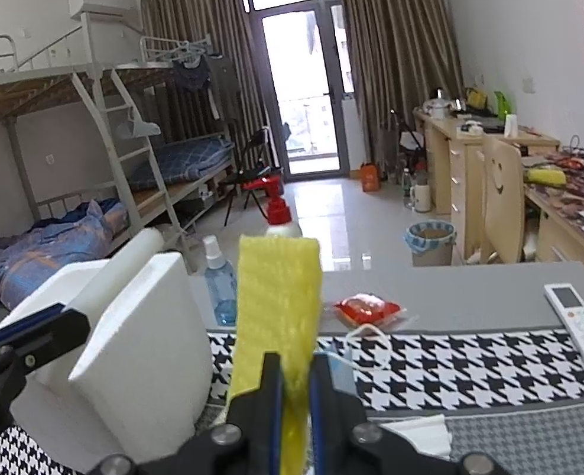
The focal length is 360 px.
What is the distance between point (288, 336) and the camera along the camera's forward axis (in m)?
0.115

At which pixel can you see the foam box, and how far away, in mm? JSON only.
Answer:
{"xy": [152, 342], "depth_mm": 278}

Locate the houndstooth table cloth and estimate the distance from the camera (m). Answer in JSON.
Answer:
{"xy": [471, 359], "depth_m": 0.354}

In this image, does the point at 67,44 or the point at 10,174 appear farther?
the point at 67,44

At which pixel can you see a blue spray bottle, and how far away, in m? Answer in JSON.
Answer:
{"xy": [220, 291], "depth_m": 0.485}

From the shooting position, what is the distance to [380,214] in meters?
2.830

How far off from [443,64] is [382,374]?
12.152ft

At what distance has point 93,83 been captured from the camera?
179.6 centimetres

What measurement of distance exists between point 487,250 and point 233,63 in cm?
326.8

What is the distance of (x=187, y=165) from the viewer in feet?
10.789

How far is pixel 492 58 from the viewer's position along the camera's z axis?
2228mm

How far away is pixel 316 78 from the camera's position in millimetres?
3732

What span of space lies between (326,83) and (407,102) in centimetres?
90.7

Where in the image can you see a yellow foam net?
[279,300]

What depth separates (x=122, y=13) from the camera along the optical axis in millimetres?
3136

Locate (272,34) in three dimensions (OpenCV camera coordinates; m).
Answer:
(-0.223, -2.288, 3.607)

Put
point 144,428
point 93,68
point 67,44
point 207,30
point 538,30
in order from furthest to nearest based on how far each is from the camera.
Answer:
1. point 207,30
2. point 67,44
3. point 93,68
4. point 538,30
5. point 144,428

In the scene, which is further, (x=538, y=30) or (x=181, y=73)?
(x=181, y=73)

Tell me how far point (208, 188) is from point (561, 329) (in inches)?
133.86

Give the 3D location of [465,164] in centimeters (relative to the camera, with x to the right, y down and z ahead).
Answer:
(86.2, -38.2, 164.5)

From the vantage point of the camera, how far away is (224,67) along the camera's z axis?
346.3cm

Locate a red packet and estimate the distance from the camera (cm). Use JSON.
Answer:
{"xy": [368, 309], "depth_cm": 43.9}
